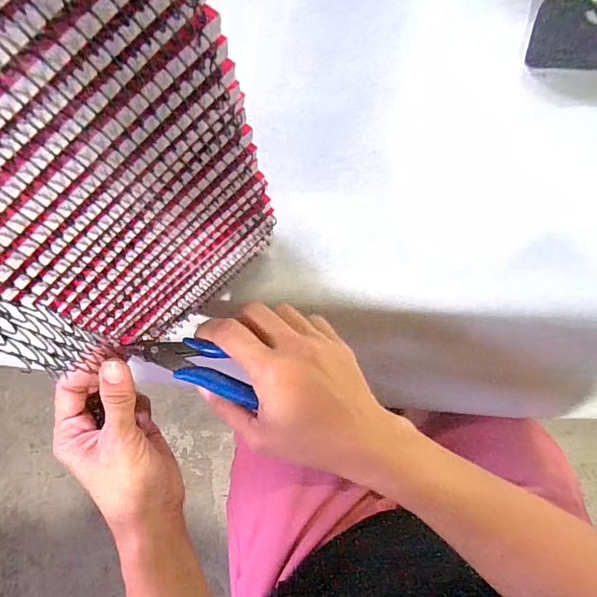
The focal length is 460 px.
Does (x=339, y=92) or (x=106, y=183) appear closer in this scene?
(x=106, y=183)

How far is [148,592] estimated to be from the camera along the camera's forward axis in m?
0.256

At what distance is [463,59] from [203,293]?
279 millimetres

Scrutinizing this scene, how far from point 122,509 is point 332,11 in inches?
16.26

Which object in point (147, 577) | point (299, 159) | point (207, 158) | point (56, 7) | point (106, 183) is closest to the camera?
point (56, 7)

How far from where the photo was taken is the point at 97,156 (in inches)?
6.59

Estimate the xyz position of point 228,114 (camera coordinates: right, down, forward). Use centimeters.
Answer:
(-3.3, -8.0, 22.0)

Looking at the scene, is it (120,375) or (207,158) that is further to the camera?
(120,375)

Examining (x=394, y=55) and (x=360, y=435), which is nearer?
(x=360, y=435)

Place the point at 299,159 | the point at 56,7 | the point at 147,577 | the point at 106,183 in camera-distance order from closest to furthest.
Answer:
the point at 56,7, the point at 106,183, the point at 147,577, the point at 299,159

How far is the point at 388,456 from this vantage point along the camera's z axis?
0.257 m

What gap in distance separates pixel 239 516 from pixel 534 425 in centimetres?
32.5

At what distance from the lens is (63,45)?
5.22 inches

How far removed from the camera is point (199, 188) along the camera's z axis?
236 millimetres

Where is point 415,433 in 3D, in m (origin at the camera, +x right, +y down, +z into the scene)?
(0.071, 0.084, 0.272)

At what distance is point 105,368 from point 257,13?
32.1 centimetres

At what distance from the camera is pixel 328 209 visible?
1.188 feet

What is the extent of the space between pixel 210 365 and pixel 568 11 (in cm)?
37.5

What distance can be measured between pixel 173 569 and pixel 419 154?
13.62 inches

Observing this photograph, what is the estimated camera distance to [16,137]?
5.38 inches

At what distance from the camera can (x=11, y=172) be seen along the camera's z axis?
5.59 inches

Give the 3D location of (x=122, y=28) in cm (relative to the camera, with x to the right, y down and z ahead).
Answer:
(-5.3, -7.7, 14.7)

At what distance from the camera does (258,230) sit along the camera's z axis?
31.8 cm
